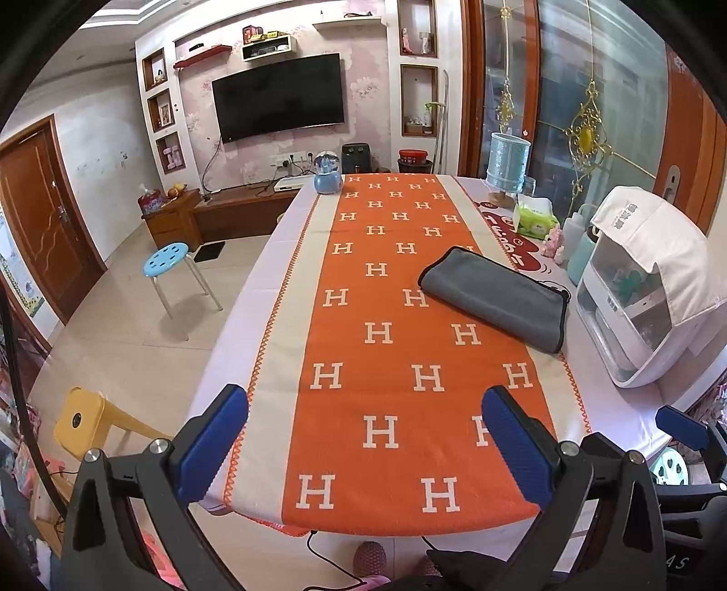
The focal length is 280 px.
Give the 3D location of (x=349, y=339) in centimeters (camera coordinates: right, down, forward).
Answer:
(-2.0, 5.2, 46.0)

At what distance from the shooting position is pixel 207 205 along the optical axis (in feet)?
6.783

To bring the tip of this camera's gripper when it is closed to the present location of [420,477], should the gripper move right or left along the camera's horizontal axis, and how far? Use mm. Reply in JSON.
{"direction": "right", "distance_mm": 72}

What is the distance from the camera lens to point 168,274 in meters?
2.010

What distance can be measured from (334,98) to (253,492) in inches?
94.15

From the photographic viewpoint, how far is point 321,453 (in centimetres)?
32.2

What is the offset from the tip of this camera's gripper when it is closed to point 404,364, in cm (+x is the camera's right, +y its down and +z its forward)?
(6.5, 5.2, 28.6)

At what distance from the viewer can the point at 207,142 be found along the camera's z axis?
1.957 meters

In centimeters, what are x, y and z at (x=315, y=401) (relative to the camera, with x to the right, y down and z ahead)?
(-6.6, 13.3, 37.8)

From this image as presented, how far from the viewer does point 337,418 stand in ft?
1.176

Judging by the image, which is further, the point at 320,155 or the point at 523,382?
the point at 320,155

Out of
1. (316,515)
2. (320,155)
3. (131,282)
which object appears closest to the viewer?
(316,515)

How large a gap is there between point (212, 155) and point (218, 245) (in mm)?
886

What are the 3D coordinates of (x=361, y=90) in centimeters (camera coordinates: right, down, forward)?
(0.1, -172.9, 174.1)

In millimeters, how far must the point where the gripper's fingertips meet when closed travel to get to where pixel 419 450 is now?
250

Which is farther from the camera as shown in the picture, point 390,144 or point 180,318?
point 390,144

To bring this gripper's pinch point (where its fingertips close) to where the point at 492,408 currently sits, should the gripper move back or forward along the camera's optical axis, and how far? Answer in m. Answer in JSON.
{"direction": "back", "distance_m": 0.031}

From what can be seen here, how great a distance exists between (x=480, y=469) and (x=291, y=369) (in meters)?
0.311

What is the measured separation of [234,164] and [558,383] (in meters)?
2.754

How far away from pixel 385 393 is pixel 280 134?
2390 mm

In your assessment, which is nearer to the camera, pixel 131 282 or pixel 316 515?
pixel 316 515

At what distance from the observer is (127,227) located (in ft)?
8.325

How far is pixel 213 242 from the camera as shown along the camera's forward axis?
228.5 centimetres

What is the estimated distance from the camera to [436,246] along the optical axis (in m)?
0.653

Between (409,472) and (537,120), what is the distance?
46.02 inches

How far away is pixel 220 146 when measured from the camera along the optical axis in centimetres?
201.5

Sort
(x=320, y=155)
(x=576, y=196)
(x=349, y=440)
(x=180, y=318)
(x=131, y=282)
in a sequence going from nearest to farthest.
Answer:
(x=349, y=440) → (x=576, y=196) → (x=320, y=155) → (x=180, y=318) → (x=131, y=282)
